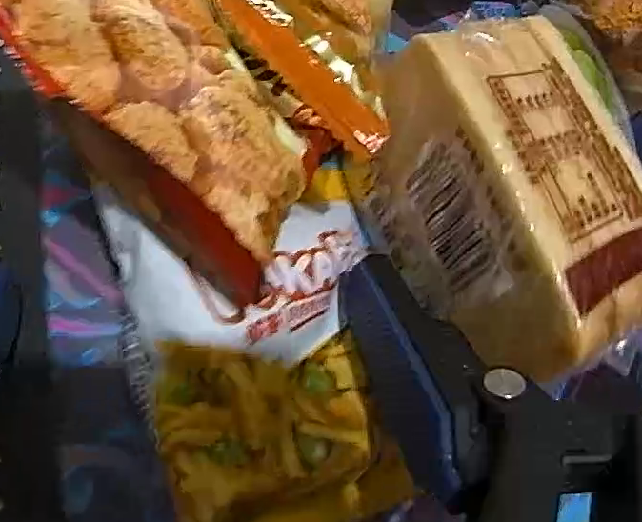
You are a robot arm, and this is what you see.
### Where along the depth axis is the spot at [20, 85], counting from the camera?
Roughly 13.2 cm.

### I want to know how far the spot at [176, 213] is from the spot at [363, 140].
Roughly 3.9 cm.

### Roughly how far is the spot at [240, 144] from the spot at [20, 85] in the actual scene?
Roughly 7.7 cm.

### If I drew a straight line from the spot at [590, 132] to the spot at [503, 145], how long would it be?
Roughly 2.5 cm.

